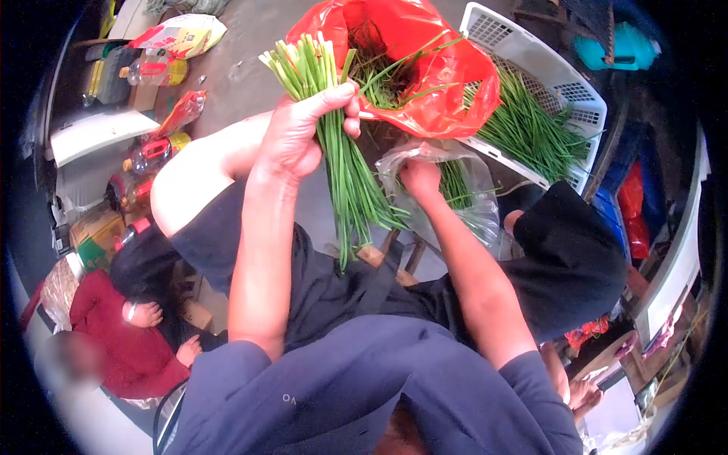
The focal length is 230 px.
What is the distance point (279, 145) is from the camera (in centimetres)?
19.2

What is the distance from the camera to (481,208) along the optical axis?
20.04 inches

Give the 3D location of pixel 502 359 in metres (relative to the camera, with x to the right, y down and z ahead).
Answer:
(0.156, 0.140, 0.196)

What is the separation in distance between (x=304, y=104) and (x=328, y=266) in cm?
24.1

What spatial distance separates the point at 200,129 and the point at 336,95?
0.674 metres

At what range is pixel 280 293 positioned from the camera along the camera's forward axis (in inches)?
10.57

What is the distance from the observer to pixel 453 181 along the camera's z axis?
532 millimetres

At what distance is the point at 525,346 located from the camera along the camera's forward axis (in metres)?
0.195

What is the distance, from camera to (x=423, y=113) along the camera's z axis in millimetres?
319

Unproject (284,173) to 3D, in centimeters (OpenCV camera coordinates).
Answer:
(-7.8, -5.9, 21.7)

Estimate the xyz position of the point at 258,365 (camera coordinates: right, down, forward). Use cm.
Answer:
(-10.9, 13.9, 19.8)

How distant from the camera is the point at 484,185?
0.492 metres

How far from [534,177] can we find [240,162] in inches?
23.43

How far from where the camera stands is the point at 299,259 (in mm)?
318

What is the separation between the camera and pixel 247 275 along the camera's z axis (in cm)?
23.9
